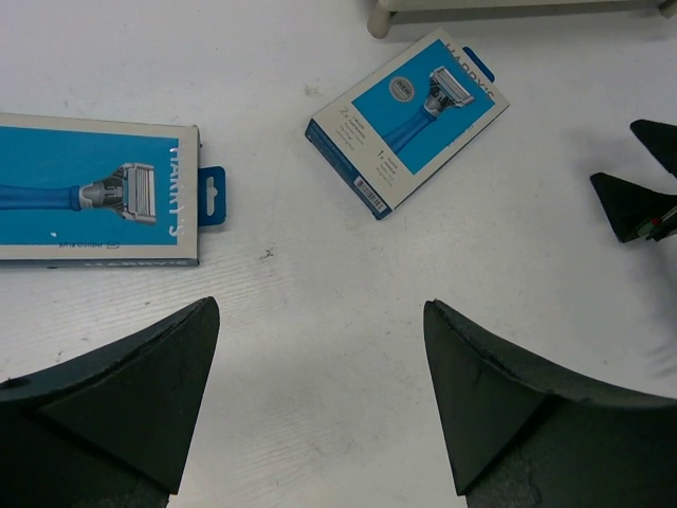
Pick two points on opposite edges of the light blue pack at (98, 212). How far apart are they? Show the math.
Real span ≈ 11.3 cm
Opposite edges: (97, 265), (100, 121)
Apparent span = sqrt((100 - 97)^2 + (265 - 121)^2) = 144 px
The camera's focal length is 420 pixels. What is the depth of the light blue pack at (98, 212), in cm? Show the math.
Depth = focal length * real span / apparent span = 420 * 11.3 / 144 = 33.0 cm
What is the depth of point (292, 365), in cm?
35.8
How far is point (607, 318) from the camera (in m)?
0.458
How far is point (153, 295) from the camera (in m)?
0.339
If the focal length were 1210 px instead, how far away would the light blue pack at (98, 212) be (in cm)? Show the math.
Depth = focal length * real span / apparent span = 1210 * 11.3 / 144 = 95.0 cm
